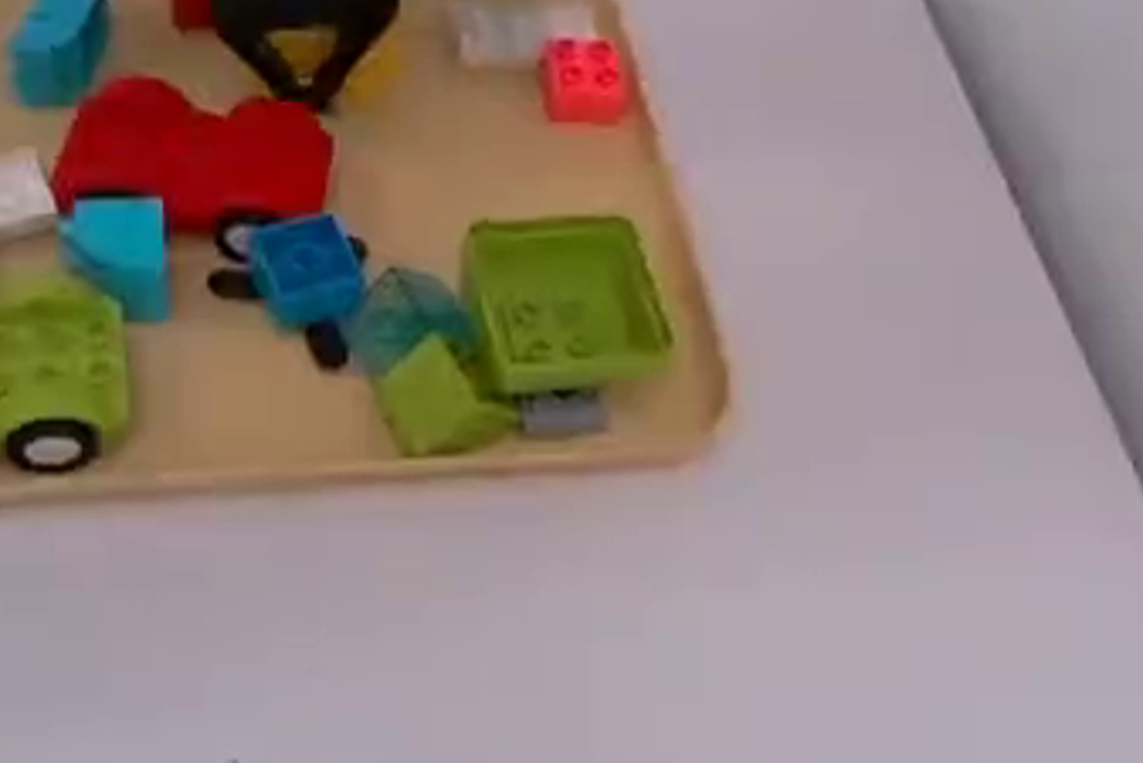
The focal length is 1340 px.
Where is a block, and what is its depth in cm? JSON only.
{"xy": [110, 232], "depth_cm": 45.0}
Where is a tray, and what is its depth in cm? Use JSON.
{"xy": [449, 147], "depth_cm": 55.0}
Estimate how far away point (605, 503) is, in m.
0.467
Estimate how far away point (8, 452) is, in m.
0.410
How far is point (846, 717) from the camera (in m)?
0.437
